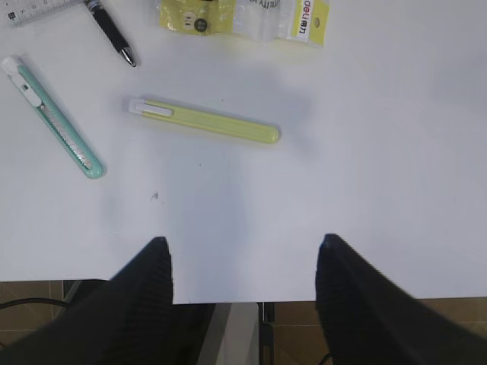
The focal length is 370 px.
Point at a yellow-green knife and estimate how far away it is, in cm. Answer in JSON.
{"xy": [217, 123], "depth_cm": 31.4}
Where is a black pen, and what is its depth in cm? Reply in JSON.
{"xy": [122, 49], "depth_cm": 31.7}
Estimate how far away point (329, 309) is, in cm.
10.6
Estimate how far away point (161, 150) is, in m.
0.33
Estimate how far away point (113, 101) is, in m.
0.33
